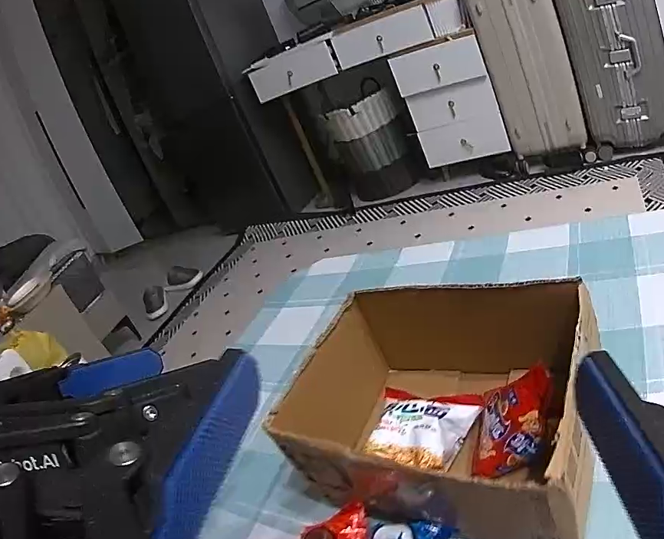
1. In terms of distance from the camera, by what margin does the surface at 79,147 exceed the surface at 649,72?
1.52 metres
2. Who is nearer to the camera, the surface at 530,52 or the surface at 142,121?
The surface at 530,52
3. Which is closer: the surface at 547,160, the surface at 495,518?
The surface at 495,518
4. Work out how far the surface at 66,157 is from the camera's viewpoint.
2.83 metres
